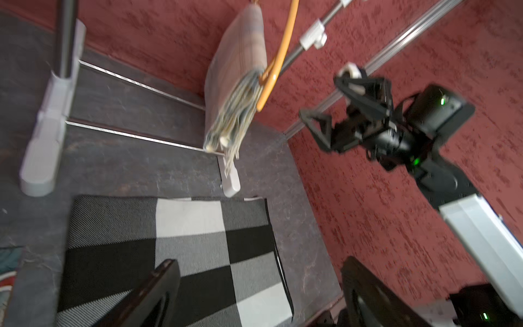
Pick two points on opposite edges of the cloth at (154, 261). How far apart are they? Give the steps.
Real size ~ 45.9 cm
Endpoints: (65, 261), (279, 261)
Apparent size = 279 - 65 = 214 px
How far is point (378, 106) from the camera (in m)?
0.23
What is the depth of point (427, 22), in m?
0.67
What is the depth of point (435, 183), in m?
0.27
